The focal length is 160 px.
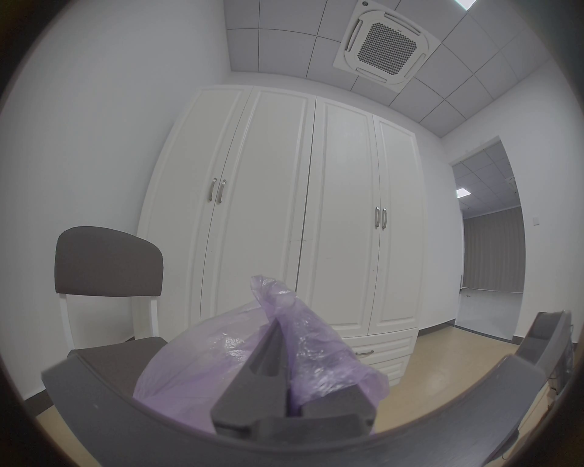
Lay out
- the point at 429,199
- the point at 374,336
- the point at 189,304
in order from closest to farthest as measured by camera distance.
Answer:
the point at 189,304, the point at 374,336, the point at 429,199

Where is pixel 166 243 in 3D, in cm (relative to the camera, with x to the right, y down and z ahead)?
(-56.1, 4.3, 59.0)

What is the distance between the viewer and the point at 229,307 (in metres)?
0.602

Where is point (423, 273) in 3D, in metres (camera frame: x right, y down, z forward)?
(0.783, 0.232, 0.752)

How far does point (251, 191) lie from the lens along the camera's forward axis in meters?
0.667

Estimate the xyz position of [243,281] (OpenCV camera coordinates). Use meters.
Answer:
(-0.201, 0.193, 0.623)

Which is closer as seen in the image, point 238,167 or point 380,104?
point 238,167

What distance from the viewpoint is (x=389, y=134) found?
2.726ft

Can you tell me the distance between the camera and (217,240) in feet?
2.052

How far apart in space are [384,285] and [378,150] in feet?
2.507

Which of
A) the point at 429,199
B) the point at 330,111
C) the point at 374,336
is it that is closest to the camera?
the point at 374,336

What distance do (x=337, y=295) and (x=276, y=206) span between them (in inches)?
18.91

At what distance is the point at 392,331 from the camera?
0.685 meters

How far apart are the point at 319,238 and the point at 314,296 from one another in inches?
10.05

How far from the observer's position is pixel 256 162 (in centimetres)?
68.5

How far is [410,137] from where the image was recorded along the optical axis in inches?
34.00

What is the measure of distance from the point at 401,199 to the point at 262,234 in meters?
0.783

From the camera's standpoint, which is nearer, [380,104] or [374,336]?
[374,336]

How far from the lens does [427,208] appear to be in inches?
30.87

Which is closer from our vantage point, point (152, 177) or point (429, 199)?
point (152, 177)

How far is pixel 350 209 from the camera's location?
0.723m

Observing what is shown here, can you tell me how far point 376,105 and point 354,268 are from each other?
2293 mm

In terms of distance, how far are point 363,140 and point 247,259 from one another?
2.963ft
